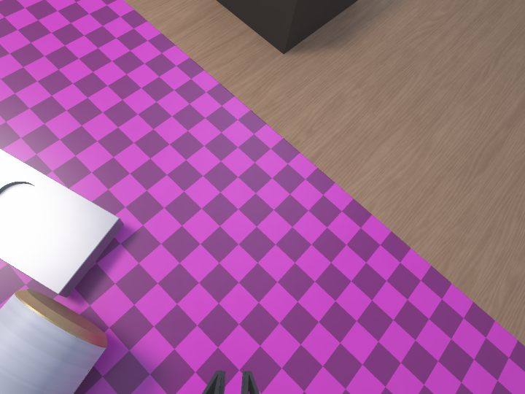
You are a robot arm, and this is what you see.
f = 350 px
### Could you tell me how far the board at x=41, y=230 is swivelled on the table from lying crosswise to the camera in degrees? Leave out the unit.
28

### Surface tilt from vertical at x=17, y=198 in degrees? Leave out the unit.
90

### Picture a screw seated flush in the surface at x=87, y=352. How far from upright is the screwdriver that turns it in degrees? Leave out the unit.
64

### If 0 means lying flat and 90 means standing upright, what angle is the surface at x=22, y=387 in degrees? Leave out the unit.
28

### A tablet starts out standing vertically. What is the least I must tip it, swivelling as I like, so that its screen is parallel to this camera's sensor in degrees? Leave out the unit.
65

